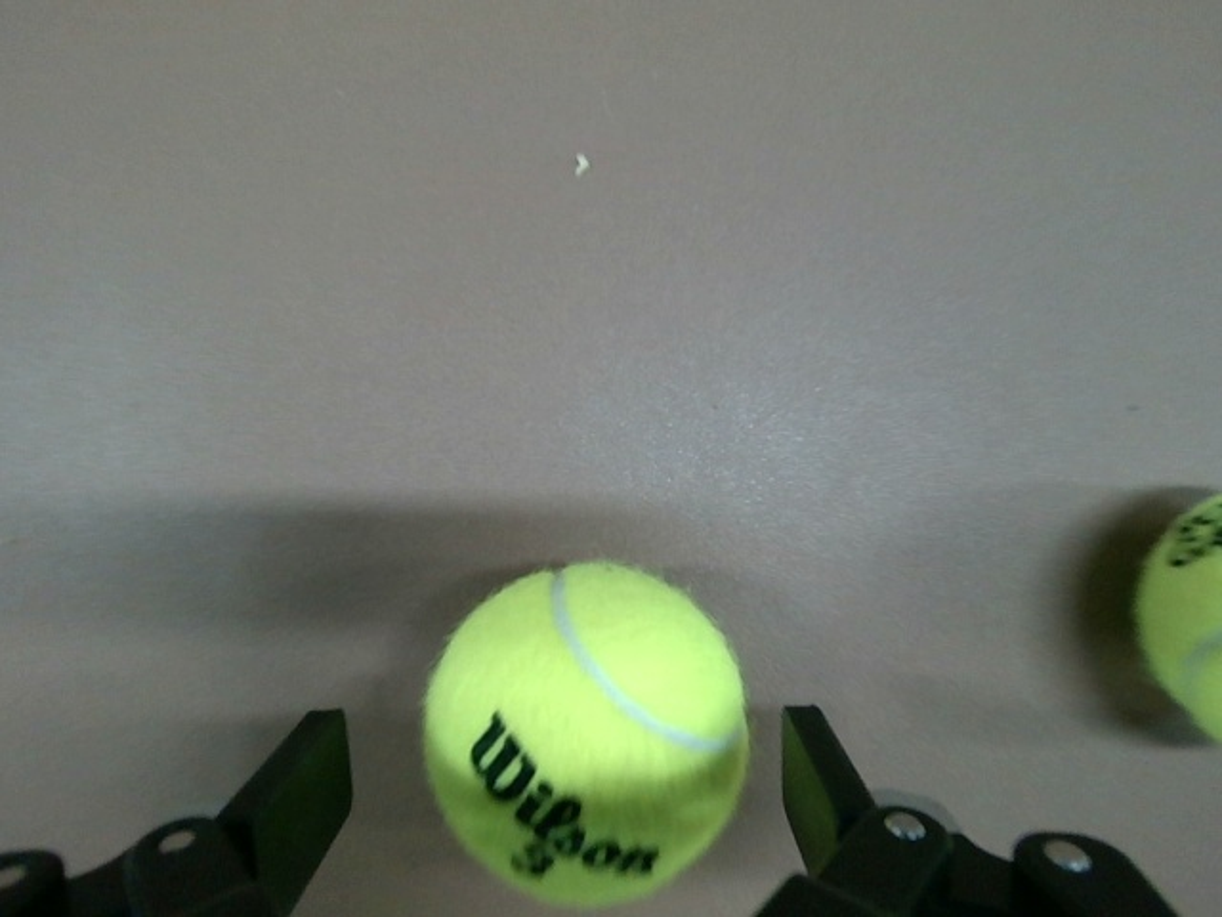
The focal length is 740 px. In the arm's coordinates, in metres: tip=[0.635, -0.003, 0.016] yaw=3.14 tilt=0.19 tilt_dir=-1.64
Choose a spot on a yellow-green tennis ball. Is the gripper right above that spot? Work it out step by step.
Yellow-green tennis ball: pixel (587, 711)
Going straight down, the gripper lands at: (566, 730)
Error right in the image ≈ 0.005 m
Error up in the image ≈ 0.013 m
Image right, in the arm's axes = (cos(yaw), sin(yaw)) = (cos(3.14), sin(3.14)) = (-1.000, 0.002)
Image up, in the arm's axes = (-sin(yaw), cos(yaw)) = (-0.002, -1.000)
Move = error right × image right + error up × image up = 0.005 × (-1.000, 0.002) + 0.013 × (-0.002, -1.000) = (-0.005, -0.013) m
New position = tip + move = (0.635, -0.003) + (-0.005, -0.013) = (0.630, -0.016) m
Length of the move = √((-0.005)² + (-0.013)²) = 0.014 m
Lined up (within 0.02 m)? 0.014 < 0.02, so yes
